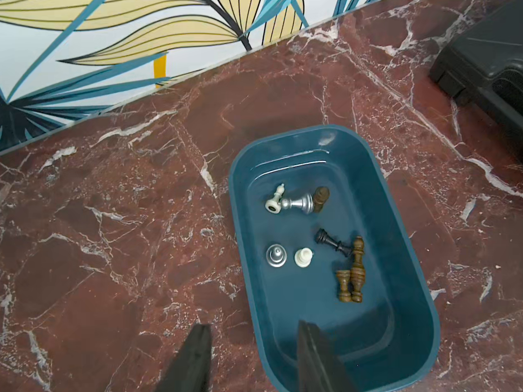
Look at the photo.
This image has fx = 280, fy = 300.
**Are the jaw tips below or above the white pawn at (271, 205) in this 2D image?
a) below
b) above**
a

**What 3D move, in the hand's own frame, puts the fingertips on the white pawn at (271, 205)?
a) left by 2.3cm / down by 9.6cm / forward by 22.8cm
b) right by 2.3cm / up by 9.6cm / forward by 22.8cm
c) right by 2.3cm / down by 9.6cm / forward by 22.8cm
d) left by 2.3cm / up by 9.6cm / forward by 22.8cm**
c

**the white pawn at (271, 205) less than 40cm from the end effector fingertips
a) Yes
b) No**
a

